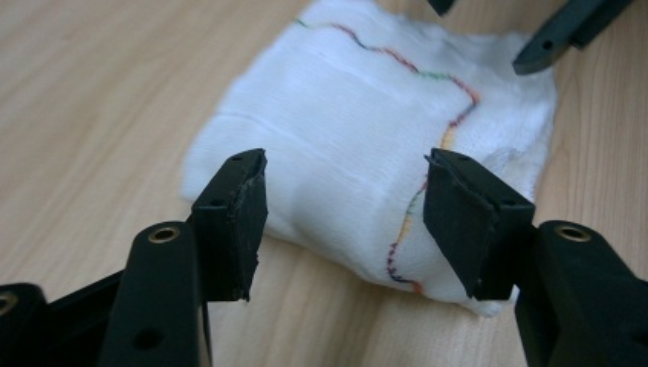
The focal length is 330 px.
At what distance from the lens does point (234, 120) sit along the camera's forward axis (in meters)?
0.14

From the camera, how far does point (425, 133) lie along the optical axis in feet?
0.43

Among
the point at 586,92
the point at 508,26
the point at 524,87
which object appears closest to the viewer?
the point at 524,87

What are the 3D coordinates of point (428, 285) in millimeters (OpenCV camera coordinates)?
(37, 36, 118)

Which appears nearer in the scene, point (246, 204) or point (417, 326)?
point (246, 204)

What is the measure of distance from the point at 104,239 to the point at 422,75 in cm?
16.2

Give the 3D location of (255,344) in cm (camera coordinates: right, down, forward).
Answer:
(-2.6, 6.1, 12.5)

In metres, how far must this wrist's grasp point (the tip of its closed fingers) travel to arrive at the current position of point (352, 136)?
0.03

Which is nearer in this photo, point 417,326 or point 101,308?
point 101,308

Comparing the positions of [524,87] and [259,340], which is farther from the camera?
[524,87]

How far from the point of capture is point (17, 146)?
0.17 m

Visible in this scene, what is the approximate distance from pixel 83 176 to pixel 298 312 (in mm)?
125

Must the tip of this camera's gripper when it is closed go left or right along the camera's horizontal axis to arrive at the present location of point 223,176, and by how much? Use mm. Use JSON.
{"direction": "left", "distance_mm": 31}

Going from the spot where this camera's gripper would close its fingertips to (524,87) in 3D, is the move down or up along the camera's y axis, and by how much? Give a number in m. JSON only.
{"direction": "up", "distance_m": 0.039}

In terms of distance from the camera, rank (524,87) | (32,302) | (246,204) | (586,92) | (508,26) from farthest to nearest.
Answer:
(508,26) > (586,92) > (524,87) > (246,204) > (32,302)

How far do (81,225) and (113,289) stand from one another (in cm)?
10.4

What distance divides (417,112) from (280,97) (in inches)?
2.30

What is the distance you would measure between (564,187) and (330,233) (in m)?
0.12

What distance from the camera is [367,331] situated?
127 millimetres

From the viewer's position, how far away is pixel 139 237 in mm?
72

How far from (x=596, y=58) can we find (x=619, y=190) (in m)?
0.09

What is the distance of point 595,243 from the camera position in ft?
0.22

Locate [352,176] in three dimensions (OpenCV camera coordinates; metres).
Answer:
(0.010, -0.003, 0.124)

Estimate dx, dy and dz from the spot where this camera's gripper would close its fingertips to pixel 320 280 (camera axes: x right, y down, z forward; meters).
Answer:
(-0.006, 0.044, 0.029)

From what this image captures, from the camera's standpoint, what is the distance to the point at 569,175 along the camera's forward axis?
0.16m

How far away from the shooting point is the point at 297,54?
0.511 feet

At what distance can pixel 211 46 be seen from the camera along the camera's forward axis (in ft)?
0.67
